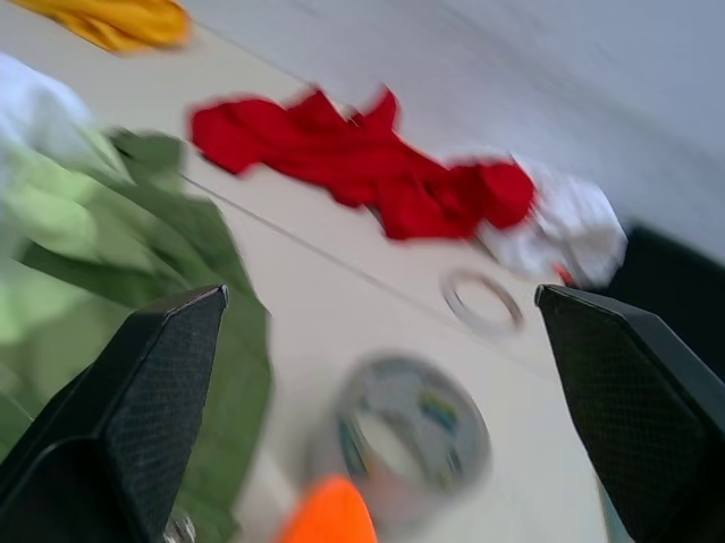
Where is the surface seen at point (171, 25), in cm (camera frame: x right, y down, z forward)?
(-21.8, -28.2, 50.6)

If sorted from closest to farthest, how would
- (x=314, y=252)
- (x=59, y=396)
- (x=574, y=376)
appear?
(x=59, y=396)
(x=574, y=376)
(x=314, y=252)

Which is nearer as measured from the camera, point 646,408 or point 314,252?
point 646,408

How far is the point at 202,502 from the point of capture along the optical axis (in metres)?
0.20

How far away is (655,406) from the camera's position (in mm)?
64

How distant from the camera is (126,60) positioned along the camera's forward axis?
475mm

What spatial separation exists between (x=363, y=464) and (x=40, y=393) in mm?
148

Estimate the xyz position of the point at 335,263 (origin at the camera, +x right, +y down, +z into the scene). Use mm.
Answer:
(-24, -7, 390)

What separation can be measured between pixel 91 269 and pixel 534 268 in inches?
18.55

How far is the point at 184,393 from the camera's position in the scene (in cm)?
7.8

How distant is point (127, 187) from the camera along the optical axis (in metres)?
0.29

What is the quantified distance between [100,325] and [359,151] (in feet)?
1.11

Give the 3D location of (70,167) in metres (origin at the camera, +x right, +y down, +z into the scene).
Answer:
(-0.180, -0.065, 0.272)

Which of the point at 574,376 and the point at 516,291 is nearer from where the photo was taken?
the point at 574,376

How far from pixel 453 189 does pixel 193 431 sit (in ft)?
1.61

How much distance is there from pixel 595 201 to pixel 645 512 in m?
0.56

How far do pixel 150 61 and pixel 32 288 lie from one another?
377 millimetres

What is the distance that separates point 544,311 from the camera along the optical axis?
4.07 inches

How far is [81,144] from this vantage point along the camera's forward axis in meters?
0.27

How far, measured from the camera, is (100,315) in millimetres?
229

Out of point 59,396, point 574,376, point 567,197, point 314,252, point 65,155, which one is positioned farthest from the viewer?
point 567,197

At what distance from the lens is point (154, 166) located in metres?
0.34

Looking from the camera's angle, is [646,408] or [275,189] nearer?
[646,408]
